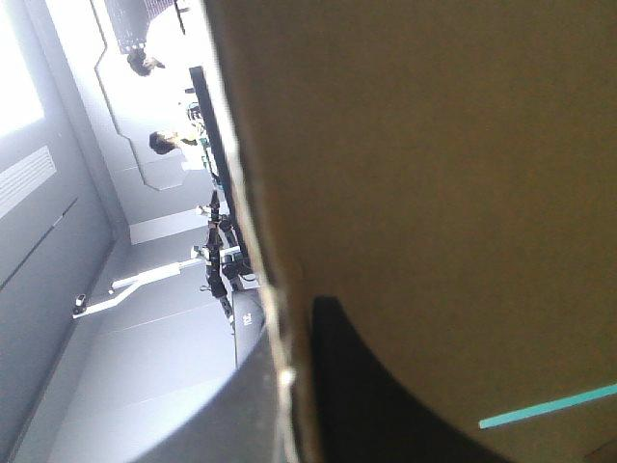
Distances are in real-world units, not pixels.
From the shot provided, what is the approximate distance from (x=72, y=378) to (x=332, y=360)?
13.659ft

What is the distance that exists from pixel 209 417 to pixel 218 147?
192.9 centimetres

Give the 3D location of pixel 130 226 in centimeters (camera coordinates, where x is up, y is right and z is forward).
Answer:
(-20.7, -196.8, 541.2)

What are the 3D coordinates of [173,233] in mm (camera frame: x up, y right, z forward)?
(-301, -1517, 5503)

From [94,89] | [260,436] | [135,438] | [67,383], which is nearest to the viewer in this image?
[260,436]

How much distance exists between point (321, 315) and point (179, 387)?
3.583m

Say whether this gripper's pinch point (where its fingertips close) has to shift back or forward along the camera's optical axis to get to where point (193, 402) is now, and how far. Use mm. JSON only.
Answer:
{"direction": "forward", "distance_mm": 3061}

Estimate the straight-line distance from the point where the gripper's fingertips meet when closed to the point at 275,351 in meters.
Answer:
0.032

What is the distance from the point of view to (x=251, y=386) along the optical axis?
0.256ft

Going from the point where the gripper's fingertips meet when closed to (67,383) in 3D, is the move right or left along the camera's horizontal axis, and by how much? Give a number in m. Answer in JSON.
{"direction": "left", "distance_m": 1.759}

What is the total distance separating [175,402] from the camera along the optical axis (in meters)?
3.217

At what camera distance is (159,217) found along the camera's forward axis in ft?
17.993

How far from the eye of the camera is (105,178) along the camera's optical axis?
5.204 m

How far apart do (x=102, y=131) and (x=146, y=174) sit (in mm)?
625

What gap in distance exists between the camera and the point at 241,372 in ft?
0.271

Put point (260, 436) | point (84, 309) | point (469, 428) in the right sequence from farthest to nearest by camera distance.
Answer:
1. point (84, 309)
2. point (469, 428)
3. point (260, 436)

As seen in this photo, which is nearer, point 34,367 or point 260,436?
point 260,436

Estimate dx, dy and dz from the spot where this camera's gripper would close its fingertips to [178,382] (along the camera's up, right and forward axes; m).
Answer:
(-1.207, -0.893, 3.281)

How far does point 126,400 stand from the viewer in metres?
3.345

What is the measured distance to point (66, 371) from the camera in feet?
11.880

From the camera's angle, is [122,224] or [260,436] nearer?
[260,436]

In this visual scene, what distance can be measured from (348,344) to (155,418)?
3.455 m

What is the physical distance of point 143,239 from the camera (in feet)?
17.746

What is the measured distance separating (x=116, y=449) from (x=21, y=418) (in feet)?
2.427

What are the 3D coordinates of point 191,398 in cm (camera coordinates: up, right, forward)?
(-128.0, -75.9, 321.5)

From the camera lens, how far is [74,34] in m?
4.977

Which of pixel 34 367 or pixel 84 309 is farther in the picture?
pixel 34 367
